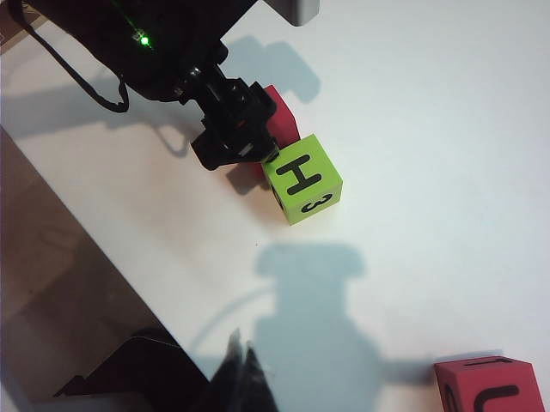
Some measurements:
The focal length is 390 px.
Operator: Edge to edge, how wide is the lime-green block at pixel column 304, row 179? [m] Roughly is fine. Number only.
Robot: 0.05
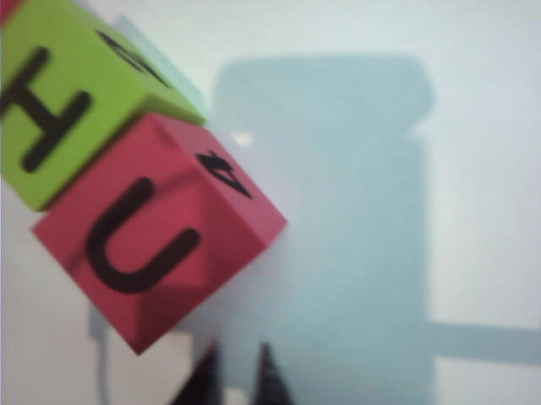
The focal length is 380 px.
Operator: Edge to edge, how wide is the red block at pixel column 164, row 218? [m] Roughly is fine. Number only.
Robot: 0.07
